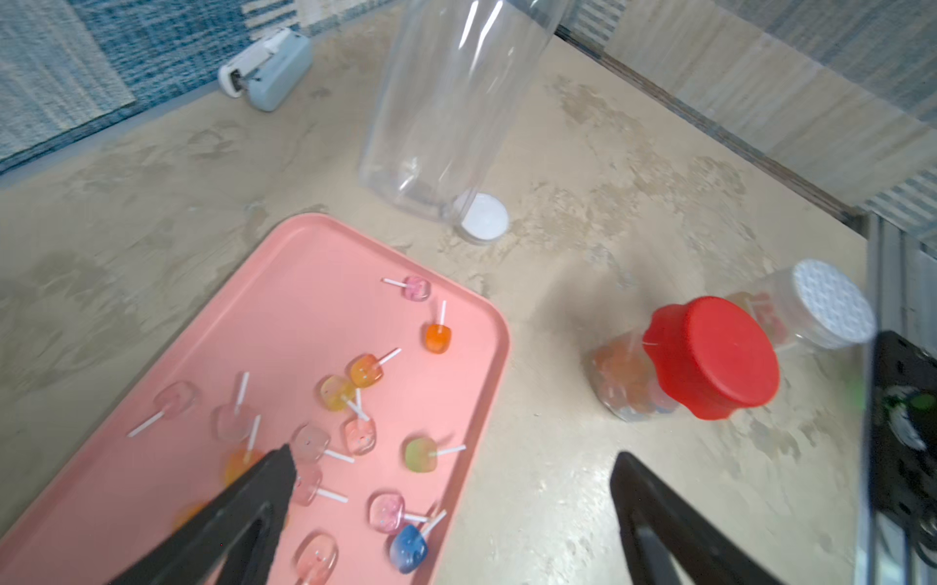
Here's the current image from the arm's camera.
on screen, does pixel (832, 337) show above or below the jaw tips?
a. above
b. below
a. above
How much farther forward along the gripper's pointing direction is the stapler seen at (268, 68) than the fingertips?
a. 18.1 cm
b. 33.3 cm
b. 33.3 cm
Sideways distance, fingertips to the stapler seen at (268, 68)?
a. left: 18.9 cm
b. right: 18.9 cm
a. left: 18.9 cm
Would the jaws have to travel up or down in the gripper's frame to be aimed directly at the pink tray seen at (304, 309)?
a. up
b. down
b. down
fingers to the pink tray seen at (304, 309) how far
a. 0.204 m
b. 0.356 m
a. 0.204 m
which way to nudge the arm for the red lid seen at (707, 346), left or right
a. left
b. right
b. right
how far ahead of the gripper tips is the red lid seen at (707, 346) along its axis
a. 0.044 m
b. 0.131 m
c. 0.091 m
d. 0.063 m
c. 0.091 m
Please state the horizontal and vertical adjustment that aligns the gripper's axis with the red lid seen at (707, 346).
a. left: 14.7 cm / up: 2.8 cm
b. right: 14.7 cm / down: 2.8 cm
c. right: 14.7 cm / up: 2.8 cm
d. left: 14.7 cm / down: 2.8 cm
b. right: 14.7 cm / down: 2.8 cm
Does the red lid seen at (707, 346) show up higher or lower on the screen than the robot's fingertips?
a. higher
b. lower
a. higher
